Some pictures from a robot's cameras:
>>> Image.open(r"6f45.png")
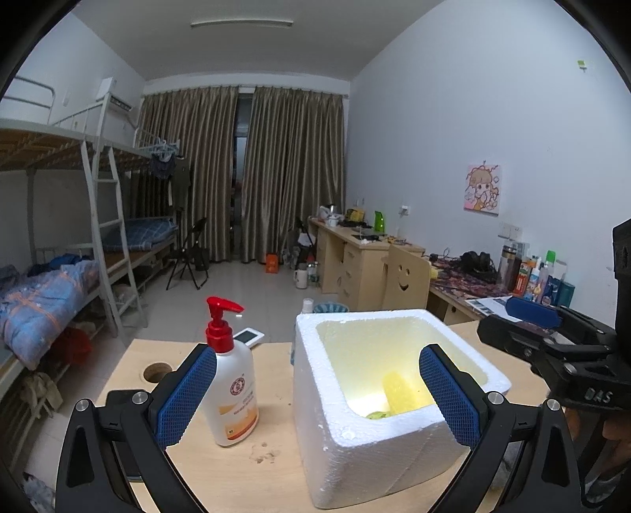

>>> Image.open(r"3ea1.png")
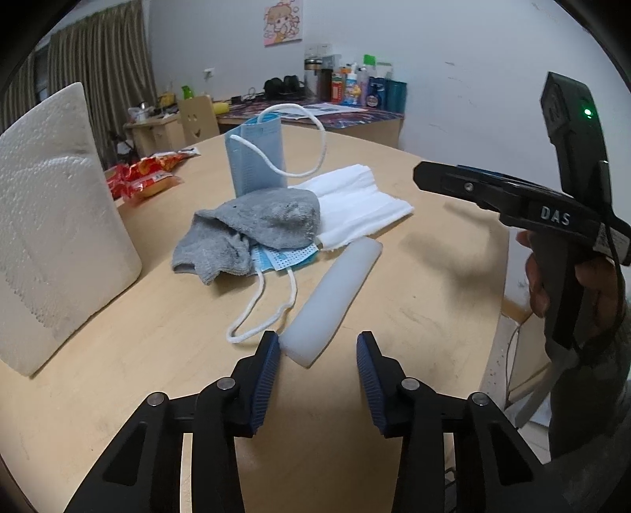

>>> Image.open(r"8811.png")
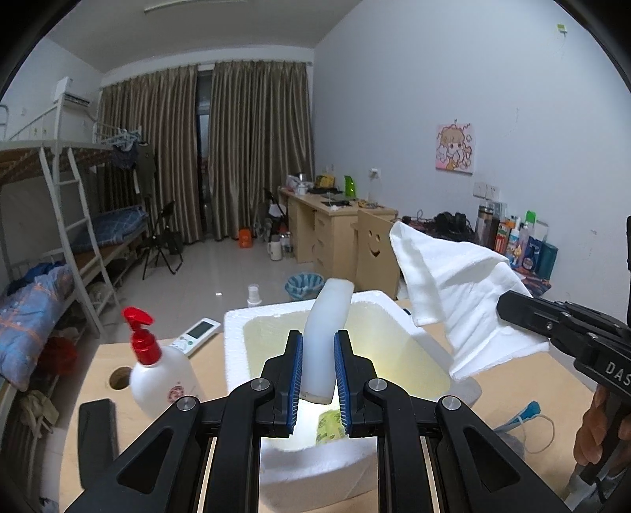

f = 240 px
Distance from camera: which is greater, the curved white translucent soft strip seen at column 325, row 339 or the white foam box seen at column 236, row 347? The white foam box.
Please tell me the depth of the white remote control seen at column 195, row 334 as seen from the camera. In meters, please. About 0.40 meters.
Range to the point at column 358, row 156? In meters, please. About 2.15 meters.
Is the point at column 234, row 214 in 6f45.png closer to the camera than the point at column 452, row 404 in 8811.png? No.
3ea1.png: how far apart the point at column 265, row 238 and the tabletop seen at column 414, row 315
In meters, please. About 0.11 meters.
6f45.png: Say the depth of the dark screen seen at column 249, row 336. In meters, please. About 0.46 meters.
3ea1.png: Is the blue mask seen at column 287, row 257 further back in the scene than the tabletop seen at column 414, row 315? Yes.
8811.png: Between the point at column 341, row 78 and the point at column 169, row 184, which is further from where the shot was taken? The point at column 169, row 184.
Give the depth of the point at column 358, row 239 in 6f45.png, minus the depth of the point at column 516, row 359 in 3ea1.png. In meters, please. 1.08 meters.
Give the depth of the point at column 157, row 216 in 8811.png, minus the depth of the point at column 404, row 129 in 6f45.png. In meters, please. 0.93 meters.
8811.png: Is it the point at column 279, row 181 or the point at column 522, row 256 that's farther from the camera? The point at column 279, row 181.
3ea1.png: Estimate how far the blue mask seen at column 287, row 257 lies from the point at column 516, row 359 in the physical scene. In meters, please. About 1.20 meters.
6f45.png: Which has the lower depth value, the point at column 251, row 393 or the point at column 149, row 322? The point at column 251, row 393.
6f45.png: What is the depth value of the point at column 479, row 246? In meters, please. About 1.23 meters.
